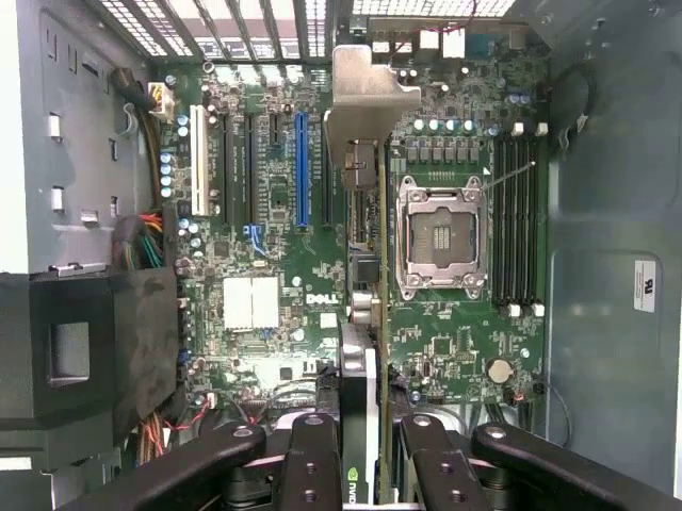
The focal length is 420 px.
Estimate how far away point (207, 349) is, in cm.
35.0
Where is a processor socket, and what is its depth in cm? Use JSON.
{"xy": [441, 220], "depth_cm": 34.9}
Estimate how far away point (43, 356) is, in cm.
20.4
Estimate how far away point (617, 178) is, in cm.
26.8
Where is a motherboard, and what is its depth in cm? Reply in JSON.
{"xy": [269, 223], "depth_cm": 34.6}
